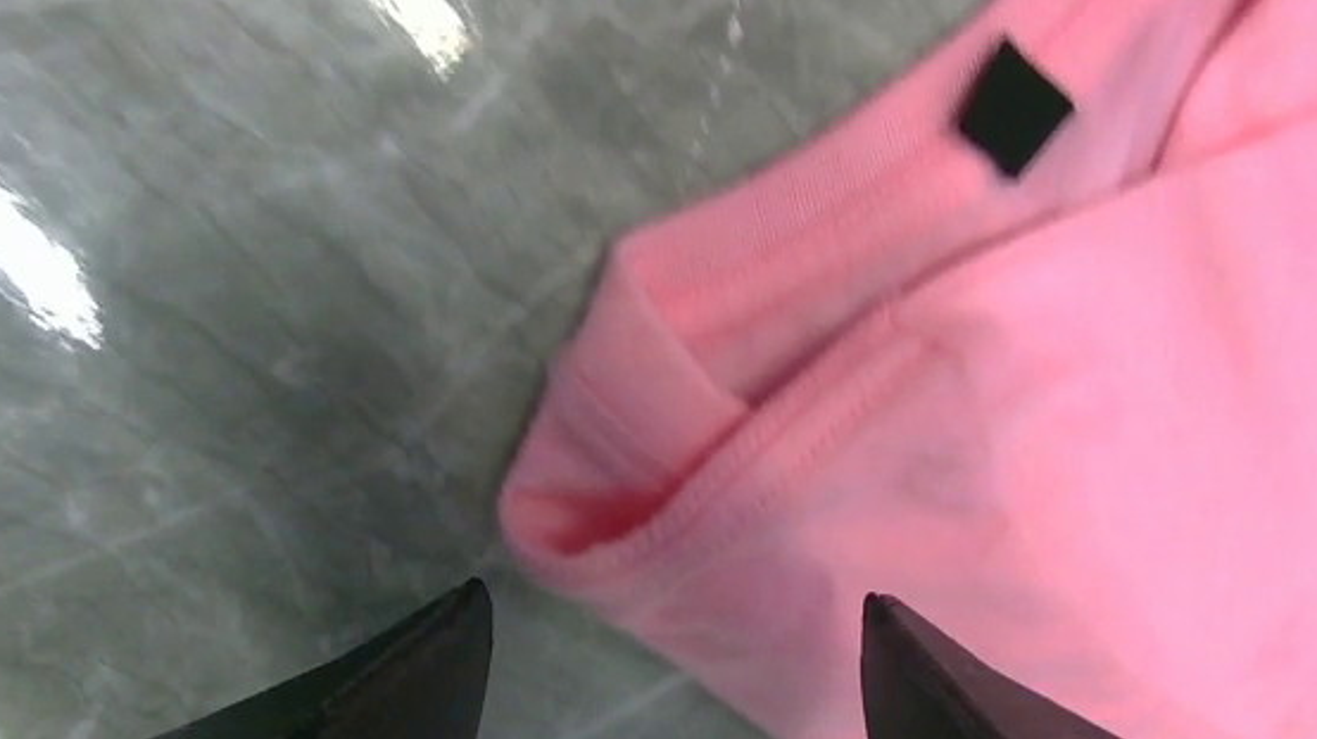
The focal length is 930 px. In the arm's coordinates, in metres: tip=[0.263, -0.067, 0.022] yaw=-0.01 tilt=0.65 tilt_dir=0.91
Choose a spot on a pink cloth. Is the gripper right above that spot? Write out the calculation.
Pink cloth: at (1125, 407)
Spot straight below the gripper: (662, 599)
Error right in the image ≈ 0.098 m
Error up in the image ≈ 0.022 m
Image right, in the arm's axes = (cos(yaw), sin(yaw)) = (cos(-0.01), sin(-0.01)) = (1.000, -0.010)
Image up, in the arm's axes = (-sin(yaw), cos(yaw)) = (0.010, 1.000)
Move = error right × image right + error up × image up = 0.098 × (1.000, -0.010) + 0.022 × (0.010, 1.000) = (0.098, 0.021) m
Target = tip + move = (0.263, -0.067) + (0.098, 0.021) = (0.361, -0.046) m
Distance to move = √(0.098² + 0.021²) = 0.100 m
Lined up (within 0.02 m)? 0.100 ≥ 0.02, so no
